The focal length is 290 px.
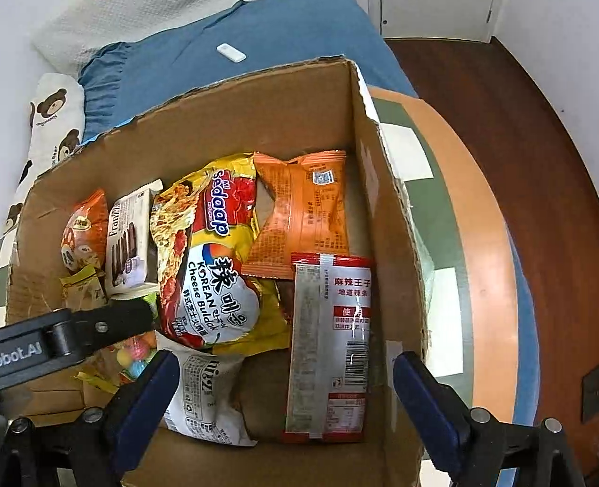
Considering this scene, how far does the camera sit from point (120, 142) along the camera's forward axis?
0.194m

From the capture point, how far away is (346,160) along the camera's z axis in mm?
232

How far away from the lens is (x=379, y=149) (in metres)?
0.134

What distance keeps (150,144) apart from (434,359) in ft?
0.871

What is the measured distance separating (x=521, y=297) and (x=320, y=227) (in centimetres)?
16.4

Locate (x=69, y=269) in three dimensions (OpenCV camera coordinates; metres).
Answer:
(-0.238, 0.020, 0.234)

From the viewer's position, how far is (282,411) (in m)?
0.184

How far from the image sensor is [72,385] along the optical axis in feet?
0.709

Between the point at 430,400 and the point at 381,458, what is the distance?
10.5cm

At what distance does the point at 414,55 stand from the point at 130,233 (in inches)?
67.35

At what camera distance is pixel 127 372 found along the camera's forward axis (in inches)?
7.63

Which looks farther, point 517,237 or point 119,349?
point 517,237

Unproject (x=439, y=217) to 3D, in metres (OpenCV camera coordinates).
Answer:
(0.101, -0.020, 0.195)

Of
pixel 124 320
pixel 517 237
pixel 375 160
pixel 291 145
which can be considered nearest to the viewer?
pixel 124 320

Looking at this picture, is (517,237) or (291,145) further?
(517,237)

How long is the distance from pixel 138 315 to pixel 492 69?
1989 mm

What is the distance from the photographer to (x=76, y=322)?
0.081 meters

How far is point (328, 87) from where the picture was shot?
0.173 meters

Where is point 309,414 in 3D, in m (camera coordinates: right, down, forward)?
(0.008, 0.112, 0.169)

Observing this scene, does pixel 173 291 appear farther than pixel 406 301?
Yes

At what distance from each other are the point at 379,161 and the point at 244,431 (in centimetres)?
19.6

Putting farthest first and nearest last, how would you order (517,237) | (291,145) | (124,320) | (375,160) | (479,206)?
(517,237) → (291,145) → (479,206) → (375,160) → (124,320)

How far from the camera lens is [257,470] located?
0.435 ft
